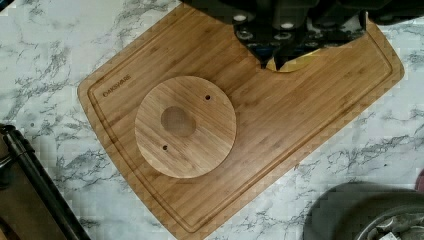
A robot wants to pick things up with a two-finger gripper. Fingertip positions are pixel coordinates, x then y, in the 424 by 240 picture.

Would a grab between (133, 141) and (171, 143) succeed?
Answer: No

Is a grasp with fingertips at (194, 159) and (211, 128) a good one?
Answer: No

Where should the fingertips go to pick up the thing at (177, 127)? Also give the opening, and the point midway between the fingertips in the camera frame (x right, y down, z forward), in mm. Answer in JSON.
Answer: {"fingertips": [[158, 121], [195, 123]], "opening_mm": 47, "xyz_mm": [-50, 7, 386]}

